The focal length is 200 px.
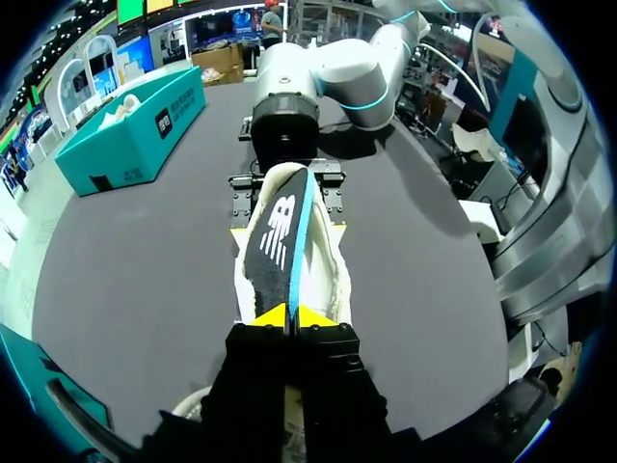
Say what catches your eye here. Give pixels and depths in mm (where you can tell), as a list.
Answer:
- pale shoe (339, 280)
- insole (281, 232): 129 mm

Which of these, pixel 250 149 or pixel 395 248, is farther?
pixel 250 149

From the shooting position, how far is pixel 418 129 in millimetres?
2109

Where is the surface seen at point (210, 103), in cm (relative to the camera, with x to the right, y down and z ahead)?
(-29.2, -40.9, 51.9)

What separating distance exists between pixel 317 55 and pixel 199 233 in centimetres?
32.5

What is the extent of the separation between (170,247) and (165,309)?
86 mm

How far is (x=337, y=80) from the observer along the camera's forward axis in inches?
9.23

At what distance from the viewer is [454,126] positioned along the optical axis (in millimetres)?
1415

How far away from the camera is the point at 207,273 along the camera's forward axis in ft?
0.735

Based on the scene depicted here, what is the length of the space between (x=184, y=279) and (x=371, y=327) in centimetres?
22.7

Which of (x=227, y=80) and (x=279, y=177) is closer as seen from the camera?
(x=279, y=177)

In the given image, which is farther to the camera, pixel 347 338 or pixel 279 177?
pixel 279 177

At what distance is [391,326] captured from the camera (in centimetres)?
20.0

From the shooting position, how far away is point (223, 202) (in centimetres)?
28.7

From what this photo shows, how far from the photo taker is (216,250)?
0.796 ft

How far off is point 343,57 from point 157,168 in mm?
378

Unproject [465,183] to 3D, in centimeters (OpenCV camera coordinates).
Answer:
(125.2, -35.9, 115.7)

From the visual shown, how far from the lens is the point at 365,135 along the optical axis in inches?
16.92
